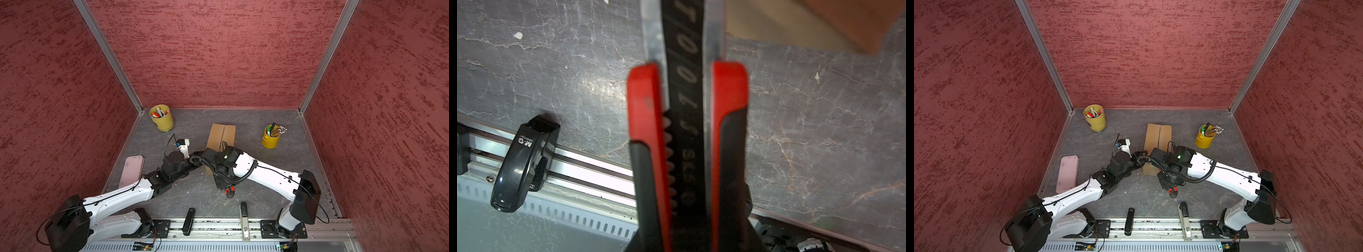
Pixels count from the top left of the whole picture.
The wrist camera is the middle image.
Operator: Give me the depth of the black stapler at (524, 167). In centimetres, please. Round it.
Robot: 21
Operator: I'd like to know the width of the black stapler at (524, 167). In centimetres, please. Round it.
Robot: 5
